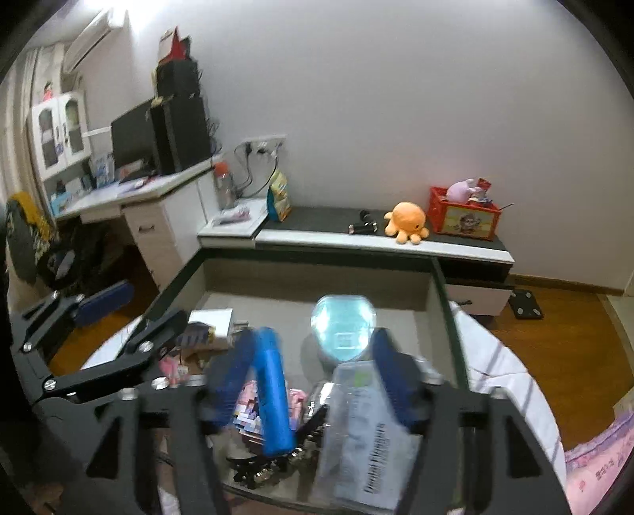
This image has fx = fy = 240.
Range to the storage box at (443, 293)?
roughly 20.1 cm

Is the surface at (464, 108) at a shallower depth than the blue marker case at (272, 390)? Return a boolean.
false

please estimate depth for the surface at (324, 115)
roughly 97.3 cm

From the camera, how far is the surface at (163, 159)?
roughly 89.1 cm

Estimate the camera's range to the surface at (480, 387).
roughly 16.6 cm

